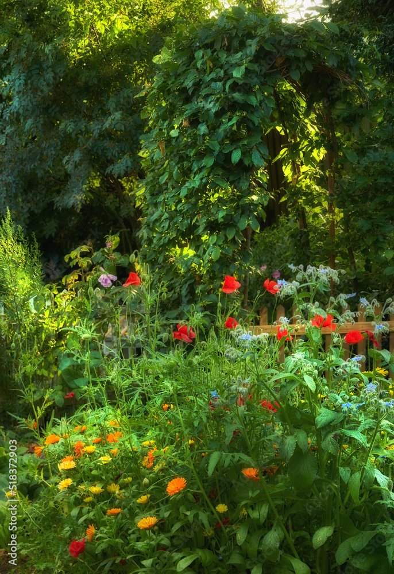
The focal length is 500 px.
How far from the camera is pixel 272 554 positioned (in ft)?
4.91

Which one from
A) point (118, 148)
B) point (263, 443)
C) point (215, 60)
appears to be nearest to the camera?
point (263, 443)

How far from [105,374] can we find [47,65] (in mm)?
5617

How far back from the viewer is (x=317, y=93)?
3371 mm

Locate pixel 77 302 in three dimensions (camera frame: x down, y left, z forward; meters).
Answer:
(0.10, 0.82, 3.43)

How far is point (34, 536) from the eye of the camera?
204cm

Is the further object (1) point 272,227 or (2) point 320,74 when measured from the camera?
(1) point 272,227

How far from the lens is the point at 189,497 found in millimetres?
1667

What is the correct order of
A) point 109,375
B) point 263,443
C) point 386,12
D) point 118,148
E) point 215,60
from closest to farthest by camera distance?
point 263,443, point 109,375, point 215,60, point 386,12, point 118,148

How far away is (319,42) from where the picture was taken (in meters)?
3.04

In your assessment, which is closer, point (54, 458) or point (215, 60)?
point (54, 458)

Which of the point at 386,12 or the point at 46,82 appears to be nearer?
the point at 386,12

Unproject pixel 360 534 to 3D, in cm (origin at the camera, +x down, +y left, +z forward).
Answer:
(70, -47, 142)

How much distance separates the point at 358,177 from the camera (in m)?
3.33

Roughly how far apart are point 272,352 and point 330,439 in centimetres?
105

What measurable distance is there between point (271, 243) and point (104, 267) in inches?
121

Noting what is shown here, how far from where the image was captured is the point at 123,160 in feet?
22.4

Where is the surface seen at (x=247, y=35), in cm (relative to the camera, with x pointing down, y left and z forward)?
(-148, -30, 295)

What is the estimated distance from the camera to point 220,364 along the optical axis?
2051 millimetres

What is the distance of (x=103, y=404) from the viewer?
10.7ft

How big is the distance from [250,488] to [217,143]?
2.00 metres

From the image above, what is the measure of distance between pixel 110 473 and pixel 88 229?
7507 millimetres

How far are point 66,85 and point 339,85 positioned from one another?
535 centimetres
